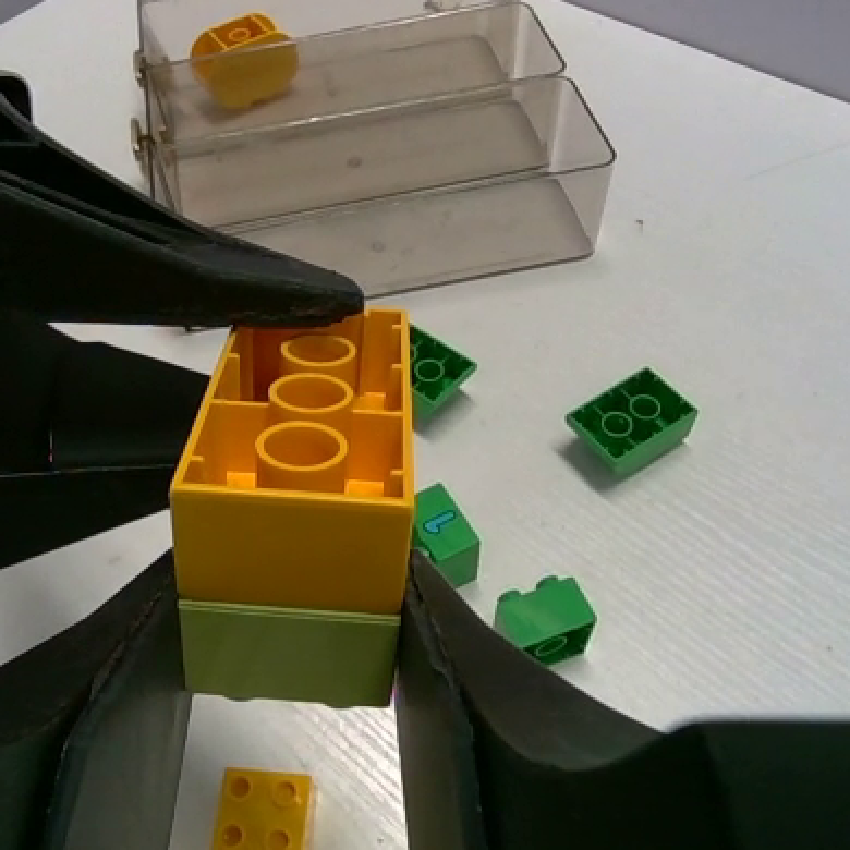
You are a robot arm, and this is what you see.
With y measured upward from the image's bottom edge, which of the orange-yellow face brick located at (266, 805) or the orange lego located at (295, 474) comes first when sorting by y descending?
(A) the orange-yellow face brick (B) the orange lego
(B) the orange lego
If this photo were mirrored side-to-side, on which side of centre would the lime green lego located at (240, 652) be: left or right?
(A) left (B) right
(B) right
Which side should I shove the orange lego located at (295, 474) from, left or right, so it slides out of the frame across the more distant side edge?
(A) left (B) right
(A) left
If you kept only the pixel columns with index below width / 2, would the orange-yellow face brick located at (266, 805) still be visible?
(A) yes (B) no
(A) yes
